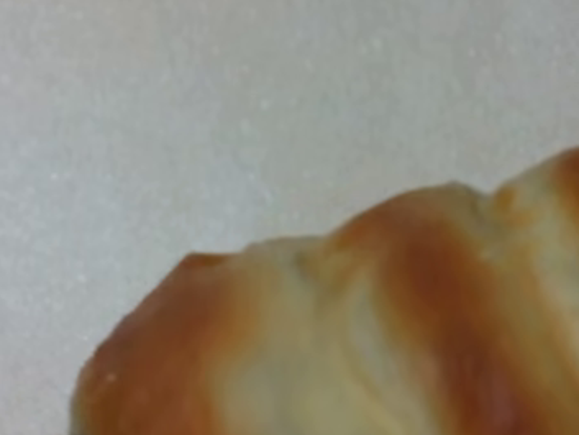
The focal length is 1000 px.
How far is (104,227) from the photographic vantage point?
15.3 centimetres

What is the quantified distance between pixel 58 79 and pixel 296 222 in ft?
0.145

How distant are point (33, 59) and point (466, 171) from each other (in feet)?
0.229

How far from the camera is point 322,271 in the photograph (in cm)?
10.8

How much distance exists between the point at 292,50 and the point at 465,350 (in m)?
0.073

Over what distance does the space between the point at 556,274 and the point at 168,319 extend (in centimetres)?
4.2

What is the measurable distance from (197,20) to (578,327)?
86 mm

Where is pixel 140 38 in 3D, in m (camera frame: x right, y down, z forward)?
(-0.023, -0.028, 0.160)

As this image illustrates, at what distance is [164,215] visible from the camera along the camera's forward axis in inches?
6.00

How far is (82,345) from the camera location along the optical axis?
0.149 m

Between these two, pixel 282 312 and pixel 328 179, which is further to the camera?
pixel 328 179

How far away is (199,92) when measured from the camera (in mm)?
157

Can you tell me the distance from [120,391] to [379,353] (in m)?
0.027

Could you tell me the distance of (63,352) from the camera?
14.9 centimetres

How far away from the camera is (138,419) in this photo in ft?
0.332

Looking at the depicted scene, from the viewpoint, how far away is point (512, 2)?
154 millimetres

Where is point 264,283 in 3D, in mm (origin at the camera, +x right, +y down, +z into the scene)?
(-3, 7, 108)

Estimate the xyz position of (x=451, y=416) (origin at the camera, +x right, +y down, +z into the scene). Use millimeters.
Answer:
(15, 19, 93)

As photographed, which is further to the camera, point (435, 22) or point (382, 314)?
point (435, 22)

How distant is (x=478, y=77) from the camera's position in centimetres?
15.1

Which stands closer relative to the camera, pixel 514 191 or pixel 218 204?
pixel 514 191
